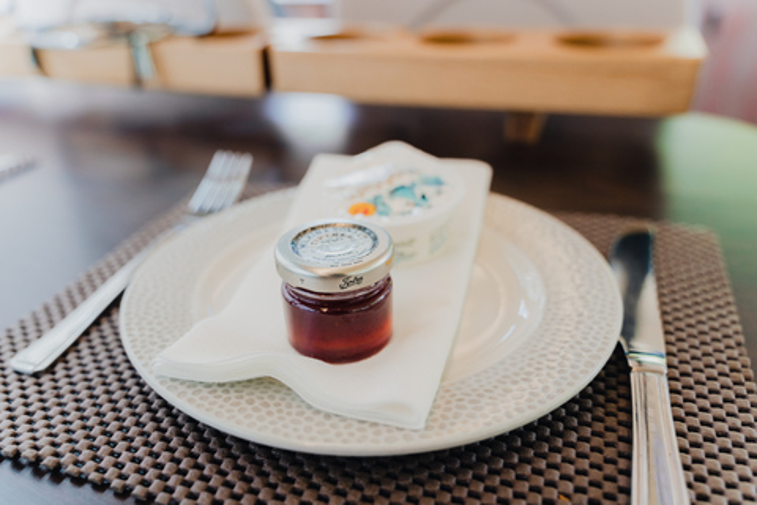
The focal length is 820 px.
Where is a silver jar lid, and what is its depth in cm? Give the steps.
Position in the image: (335, 256)
Edges: (276, 259), (393, 251)
Span in pixels = √((393 − 276)² + (259 − 251)²) = 117 px
True span ≈ 4.4 cm
Distance = focal length × true span ÷ span in pixels = 820 × 4.4 ÷ 117 = 30.8 cm
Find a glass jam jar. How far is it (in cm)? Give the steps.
Position in the image: (336, 289)
Edges: (330, 220), (344, 362)
Span in pixels = √((344 − 330)² + (362 − 220)²) = 143 px
True span ≈ 5.4 cm
Distance = focal length × true span ÷ span in pixels = 820 × 5.4 ÷ 143 = 31.0 cm
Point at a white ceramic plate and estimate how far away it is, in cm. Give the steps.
Position in the image: (491, 357)
Edges: (122, 333), (619, 329)
Span in pixels = √((619 − 122)² + (333 − 329)²) = 497 px
True span ≈ 20.7 cm
Distance = focal length × true span ÷ span in pixels = 820 × 20.7 ÷ 497 = 34.2 cm
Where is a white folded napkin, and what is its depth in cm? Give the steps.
Position in the image: (413, 316)
Edges: (158, 373), (477, 246)
Span in pixels = √((477 − 158)² + (373 − 246)²) = 343 px
True span ≈ 13.4 cm
Distance = focal length × true span ÷ span in pixels = 820 × 13.4 ÷ 343 = 32.0 cm
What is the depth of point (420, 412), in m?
0.286
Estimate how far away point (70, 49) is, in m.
0.617
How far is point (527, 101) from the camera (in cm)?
55.1
